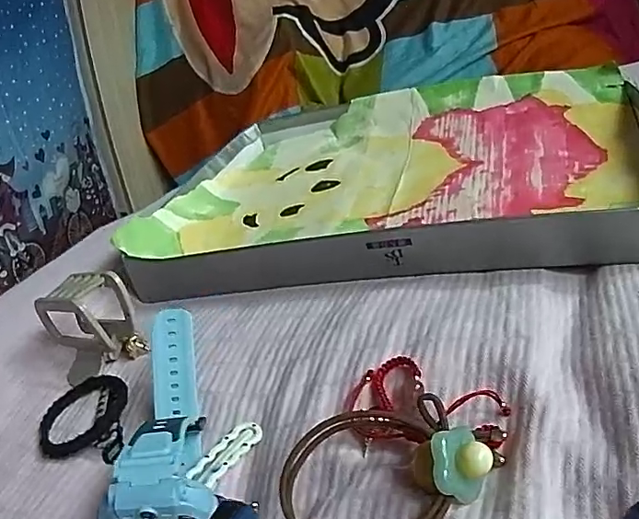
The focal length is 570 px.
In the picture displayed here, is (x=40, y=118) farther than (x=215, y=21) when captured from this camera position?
No

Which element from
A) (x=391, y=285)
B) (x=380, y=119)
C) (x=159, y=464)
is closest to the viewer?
(x=159, y=464)

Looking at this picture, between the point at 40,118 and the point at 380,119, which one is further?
the point at 40,118

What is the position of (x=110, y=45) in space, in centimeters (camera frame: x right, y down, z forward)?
(-57.9, -58.7, 138.3)

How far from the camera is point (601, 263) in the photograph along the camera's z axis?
0.26 meters

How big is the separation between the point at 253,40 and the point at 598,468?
139.7 centimetres

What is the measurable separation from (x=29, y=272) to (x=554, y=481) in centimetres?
112.9

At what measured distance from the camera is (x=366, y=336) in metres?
0.25

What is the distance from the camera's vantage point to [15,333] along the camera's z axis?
1.084 feet

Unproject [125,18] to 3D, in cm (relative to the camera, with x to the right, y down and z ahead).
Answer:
(-55.8, -67.9, 141.7)

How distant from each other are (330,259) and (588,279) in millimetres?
134

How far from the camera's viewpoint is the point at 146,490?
162 millimetres

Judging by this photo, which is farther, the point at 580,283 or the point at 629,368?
the point at 580,283

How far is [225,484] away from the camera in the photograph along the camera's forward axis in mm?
204

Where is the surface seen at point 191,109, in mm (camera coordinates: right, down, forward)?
(-347, -402, 1453)

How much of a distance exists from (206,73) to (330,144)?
1.03m

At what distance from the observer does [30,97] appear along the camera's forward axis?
3.535 ft

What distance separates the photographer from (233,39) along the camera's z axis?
1388 millimetres

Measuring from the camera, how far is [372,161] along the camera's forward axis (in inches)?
18.14

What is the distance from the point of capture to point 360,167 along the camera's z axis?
455mm

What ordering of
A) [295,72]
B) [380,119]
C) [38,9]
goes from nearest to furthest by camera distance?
[380,119] → [38,9] → [295,72]

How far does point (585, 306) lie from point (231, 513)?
0.641ft

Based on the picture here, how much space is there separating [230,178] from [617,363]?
377 millimetres
